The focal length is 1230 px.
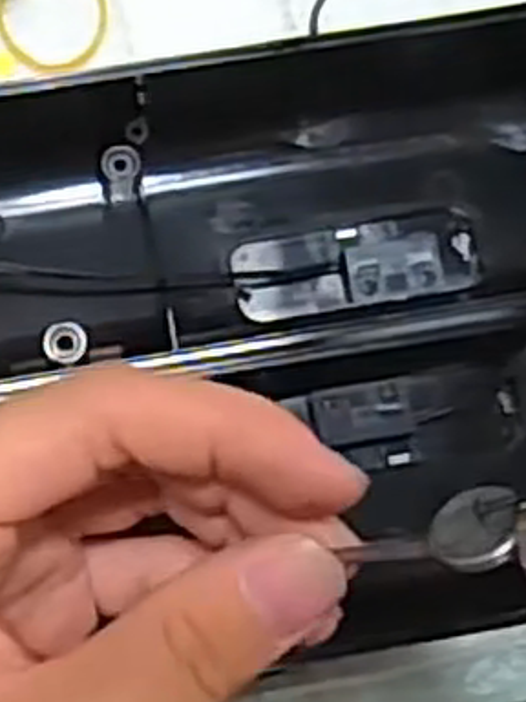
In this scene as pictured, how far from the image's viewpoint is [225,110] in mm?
318

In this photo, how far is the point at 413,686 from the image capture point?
30.5 cm

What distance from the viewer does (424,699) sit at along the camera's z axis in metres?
0.30

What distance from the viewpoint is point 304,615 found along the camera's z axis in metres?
0.20

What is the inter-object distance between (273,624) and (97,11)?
186 mm

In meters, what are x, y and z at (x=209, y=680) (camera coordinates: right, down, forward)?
(-0.008, 0.051, 0.191)

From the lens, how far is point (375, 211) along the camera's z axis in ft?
1.04

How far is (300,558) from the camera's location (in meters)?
0.20

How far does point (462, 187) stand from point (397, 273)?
3.1 cm

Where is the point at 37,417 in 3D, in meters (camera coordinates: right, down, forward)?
(-0.035, 0.010, 0.189)

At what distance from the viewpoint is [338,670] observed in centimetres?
30.4

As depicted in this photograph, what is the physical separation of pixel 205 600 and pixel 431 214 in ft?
0.50

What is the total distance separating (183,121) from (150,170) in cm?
1.6

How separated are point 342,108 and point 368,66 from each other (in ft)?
0.04

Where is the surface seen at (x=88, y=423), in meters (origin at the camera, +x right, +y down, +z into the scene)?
(-0.027, 0.011, 0.189)

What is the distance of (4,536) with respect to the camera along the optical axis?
193 mm

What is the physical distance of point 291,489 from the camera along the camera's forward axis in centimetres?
19.3
